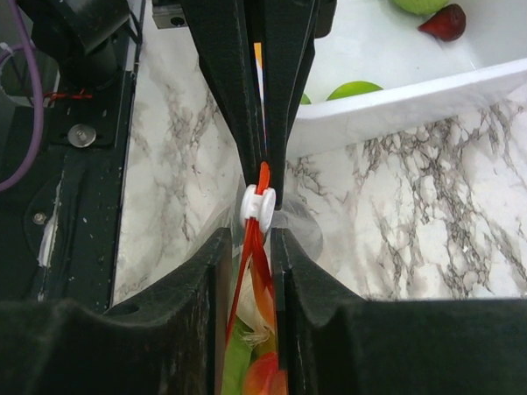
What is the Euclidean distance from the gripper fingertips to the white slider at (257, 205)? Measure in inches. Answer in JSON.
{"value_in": 0.8}
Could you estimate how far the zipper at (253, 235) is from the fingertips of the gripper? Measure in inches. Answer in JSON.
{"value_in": 0.7}
